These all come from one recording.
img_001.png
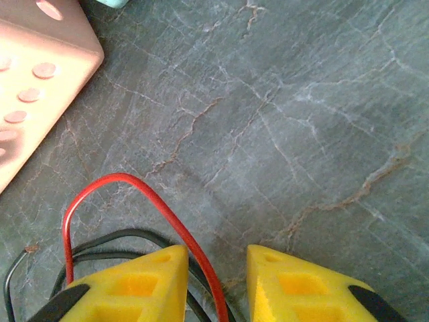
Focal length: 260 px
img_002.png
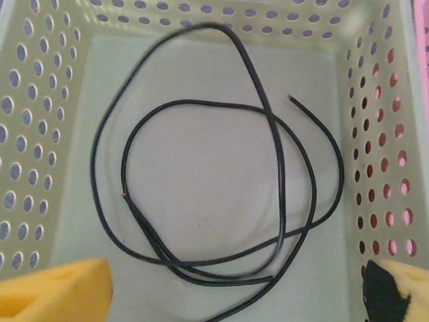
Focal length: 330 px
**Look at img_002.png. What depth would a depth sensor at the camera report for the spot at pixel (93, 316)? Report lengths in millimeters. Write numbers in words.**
ninety-six millimetres

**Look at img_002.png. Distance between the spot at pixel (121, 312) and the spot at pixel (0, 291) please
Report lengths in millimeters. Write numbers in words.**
one hundred forty-four millimetres

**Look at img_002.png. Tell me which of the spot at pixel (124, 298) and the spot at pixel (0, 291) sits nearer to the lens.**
the spot at pixel (0, 291)

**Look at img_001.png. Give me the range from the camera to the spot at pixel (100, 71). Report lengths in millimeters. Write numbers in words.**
one hundred twenty-four millimetres

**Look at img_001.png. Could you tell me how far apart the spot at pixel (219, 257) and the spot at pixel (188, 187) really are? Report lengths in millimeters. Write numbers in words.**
twenty-nine millimetres

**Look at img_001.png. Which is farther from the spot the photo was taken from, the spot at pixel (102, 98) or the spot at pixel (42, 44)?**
the spot at pixel (102, 98)

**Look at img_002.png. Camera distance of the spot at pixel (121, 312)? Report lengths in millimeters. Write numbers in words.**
two hundred six millimetres

